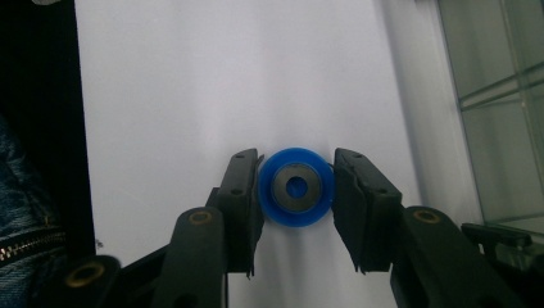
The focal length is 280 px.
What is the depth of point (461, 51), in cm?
10.5
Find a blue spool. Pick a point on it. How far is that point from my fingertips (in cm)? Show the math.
Where the fingertips would meet: pixel (293, 170), depth ≈ 11.2 cm
Blue spool: pixel (295, 175), depth ≈ 10.2 cm
Ahead = object depth − fingertip depth = 10.2 − 11.2 = -1.0 cm
Right of the fingertips ≈ 0.0 cm
Down from the fingertips ≈ 0.1 cm
Distance = √(ahead² + right² + down²) = √((-1.0)² + 0.0² + 0.1²) = 1.0 cm
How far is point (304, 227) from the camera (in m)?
0.109
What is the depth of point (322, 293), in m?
0.107
